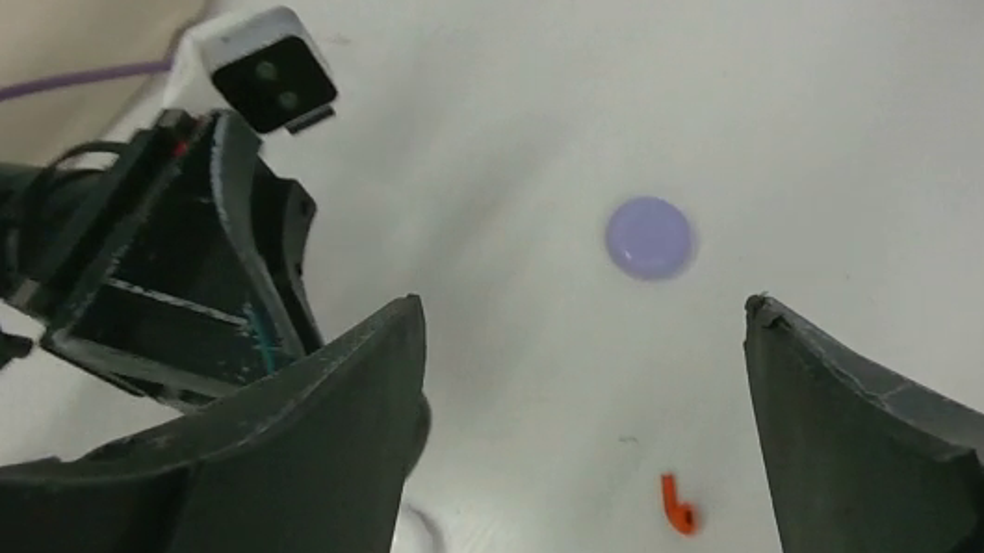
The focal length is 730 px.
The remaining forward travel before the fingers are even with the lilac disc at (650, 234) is 181 mm.
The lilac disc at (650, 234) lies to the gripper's right.
